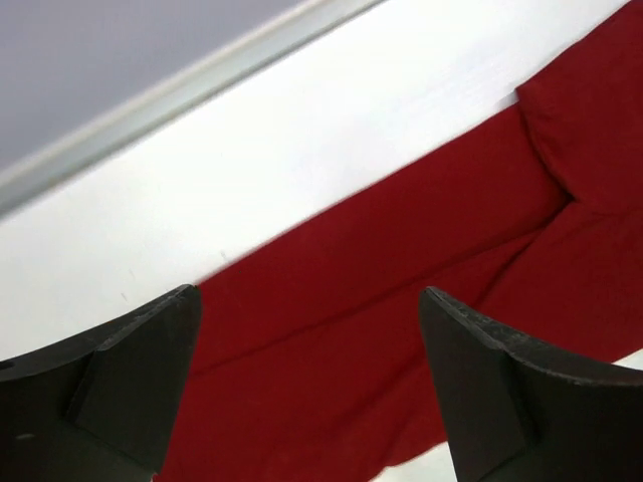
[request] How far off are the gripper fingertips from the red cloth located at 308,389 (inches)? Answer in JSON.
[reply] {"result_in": 7.6}
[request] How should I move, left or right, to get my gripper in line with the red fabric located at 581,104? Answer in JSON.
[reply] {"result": "right"}
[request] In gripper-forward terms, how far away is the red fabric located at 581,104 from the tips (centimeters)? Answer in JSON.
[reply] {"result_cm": 20.5}
